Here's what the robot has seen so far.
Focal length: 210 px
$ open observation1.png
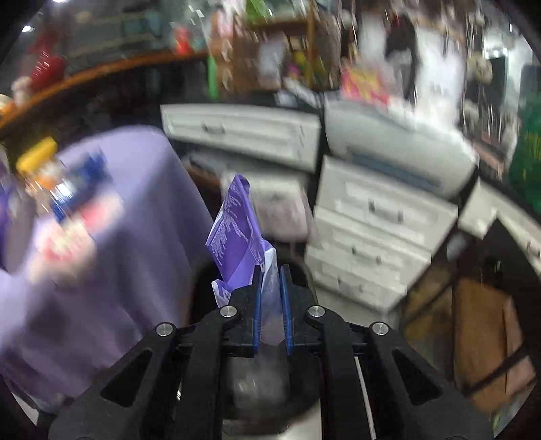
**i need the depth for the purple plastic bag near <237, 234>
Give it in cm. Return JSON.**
{"value_cm": 18.1}

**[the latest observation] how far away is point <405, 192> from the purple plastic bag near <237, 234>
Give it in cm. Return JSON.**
{"value_cm": 48.9}

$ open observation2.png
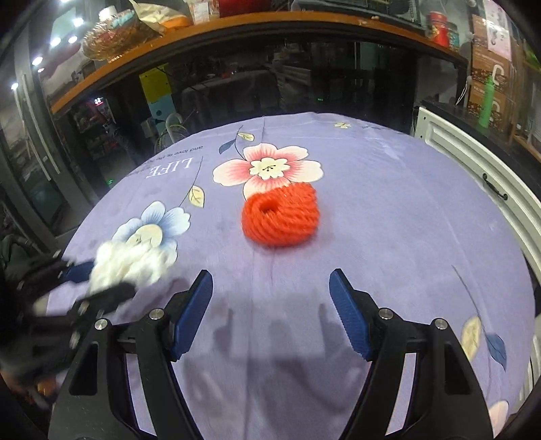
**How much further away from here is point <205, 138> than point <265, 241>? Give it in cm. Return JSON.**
{"value_cm": 24.6}

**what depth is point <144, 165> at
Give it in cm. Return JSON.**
{"value_cm": 40.3}

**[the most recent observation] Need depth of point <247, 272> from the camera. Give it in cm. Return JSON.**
{"value_cm": 19.1}

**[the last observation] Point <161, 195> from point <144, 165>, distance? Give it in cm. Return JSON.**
{"value_cm": 16.9}

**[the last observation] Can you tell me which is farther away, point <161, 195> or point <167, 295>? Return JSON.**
{"value": "point <161, 195>"}

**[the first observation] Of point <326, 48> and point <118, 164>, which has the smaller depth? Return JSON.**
{"value": "point <118, 164>"}

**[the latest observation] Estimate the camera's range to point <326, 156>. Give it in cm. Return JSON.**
{"value_cm": 31.7}

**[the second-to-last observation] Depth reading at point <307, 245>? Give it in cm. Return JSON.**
{"value_cm": 77.0}

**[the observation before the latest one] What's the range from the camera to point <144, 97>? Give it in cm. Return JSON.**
{"value_cm": 131.7}

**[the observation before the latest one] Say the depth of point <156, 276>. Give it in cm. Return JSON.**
{"value_cm": 25.1}

